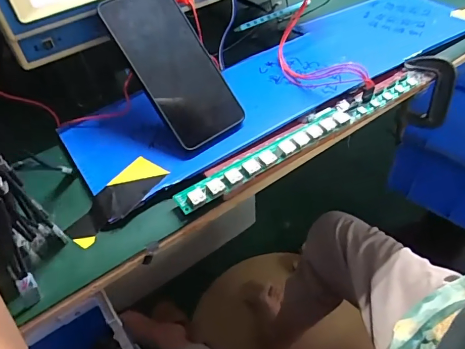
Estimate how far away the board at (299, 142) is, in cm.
41.1
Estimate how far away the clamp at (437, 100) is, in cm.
50.1
